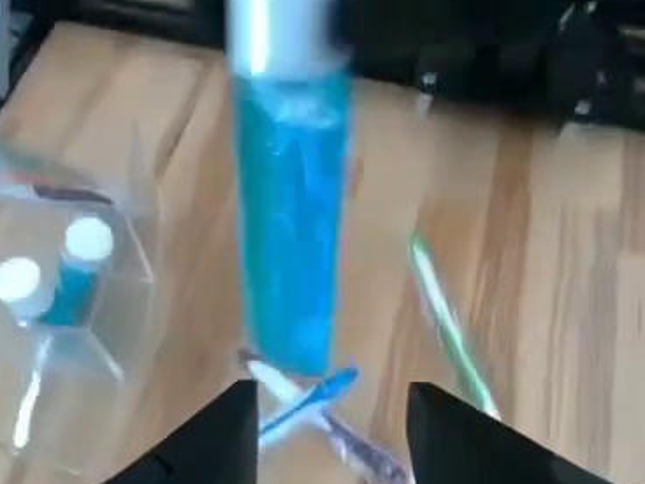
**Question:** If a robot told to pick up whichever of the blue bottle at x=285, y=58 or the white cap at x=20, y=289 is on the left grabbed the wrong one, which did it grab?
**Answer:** the blue bottle

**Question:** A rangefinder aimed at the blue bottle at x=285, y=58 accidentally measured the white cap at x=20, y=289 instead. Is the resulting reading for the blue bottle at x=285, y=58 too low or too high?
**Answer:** too high

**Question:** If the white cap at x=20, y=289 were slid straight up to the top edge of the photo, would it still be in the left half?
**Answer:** yes

